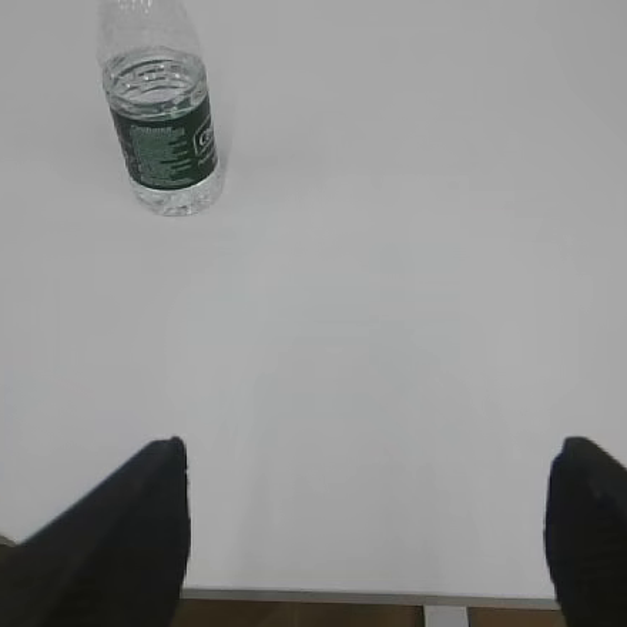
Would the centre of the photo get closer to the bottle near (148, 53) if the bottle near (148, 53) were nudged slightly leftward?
no
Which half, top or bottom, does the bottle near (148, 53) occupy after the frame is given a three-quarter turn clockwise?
bottom
